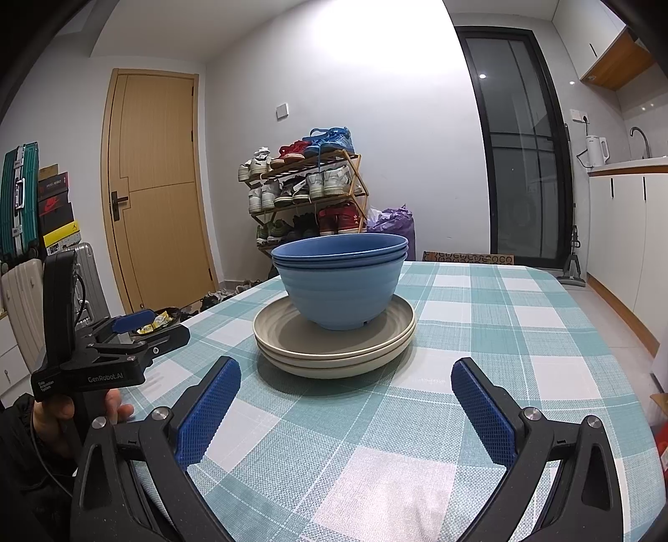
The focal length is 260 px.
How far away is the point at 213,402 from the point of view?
3.16 inches

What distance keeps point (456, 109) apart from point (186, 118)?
2.143 m

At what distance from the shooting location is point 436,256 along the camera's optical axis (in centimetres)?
127.2

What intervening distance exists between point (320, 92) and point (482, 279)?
4.888 ft

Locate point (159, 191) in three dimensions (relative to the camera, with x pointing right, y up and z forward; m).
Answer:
(-1.485, 0.772, 1.528)

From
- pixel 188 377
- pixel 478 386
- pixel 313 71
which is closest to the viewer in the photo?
pixel 478 386

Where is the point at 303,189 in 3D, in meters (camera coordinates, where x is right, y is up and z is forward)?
(-0.217, 0.500, 1.226)

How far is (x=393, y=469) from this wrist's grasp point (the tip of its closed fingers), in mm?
96

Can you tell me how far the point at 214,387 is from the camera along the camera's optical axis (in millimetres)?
83

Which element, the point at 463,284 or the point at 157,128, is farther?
the point at 157,128

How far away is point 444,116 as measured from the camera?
3.349ft

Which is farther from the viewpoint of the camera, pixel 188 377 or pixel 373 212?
pixel 373 212

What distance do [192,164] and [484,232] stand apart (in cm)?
228.0

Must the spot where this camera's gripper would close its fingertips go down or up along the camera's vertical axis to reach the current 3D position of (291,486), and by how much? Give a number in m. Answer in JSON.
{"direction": "down", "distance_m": 0.100}

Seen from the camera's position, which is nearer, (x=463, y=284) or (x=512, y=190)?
(x=463, y=284)

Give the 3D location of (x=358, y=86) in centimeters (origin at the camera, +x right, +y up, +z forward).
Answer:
(7.1, 116.8, 113.8)

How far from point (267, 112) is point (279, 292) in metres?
1.605

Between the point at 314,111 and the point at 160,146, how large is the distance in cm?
132.0

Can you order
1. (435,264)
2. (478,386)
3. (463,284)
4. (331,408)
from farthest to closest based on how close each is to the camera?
1. (435,264)
2. (463,284)
3. (331,408)
4. (478,386)

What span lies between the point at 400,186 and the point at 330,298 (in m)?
1.185

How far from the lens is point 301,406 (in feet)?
0.712

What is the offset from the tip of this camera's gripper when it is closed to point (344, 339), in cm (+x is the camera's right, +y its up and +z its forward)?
(-0.3, -2.4, 16.8)

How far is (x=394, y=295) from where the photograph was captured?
14.03 inches

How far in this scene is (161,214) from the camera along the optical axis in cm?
159.0

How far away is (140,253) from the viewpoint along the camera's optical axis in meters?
1.461

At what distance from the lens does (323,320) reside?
0.959 ft

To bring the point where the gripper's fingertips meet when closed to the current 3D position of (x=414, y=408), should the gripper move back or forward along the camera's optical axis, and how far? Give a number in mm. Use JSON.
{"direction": "forward", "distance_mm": 69}
